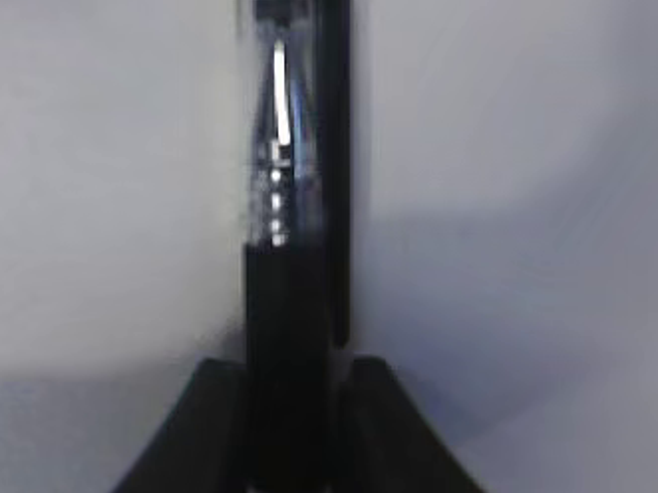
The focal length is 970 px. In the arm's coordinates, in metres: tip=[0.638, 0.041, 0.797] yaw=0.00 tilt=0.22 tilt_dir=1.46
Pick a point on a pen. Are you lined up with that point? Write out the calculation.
Pen: at (295, 225)
Going straight down, the gripper lands at: (284, 390)
Offset right in the image ≈ 0.001 m
Offset up in the image ≈ 0.022 m
Image right, in the arm's axes = (cos(yaw), sin(yaw)) = (cos(0.00), sin(0.00)) = (1.000, 0.000)
Image up, in the arm's axes = (-sin(yaw), cos(yaw)) = (0.000, 1.000)
Move = offset right * image right + offset up * image up = 0.001 * (1.000, 0.000) + 0.022 * (0.000, 1.000) = (0.001, 0.022) m
Target = tip + move = (0.638, 0.041) + (0.001, 0.022) = (0.639, 0.063) m
Distance to move = sqrt(0.001^2 + 0.022^2) = 0.022 m
Lined up (within 0.02 m)? 0.022 >= 0.02, so no
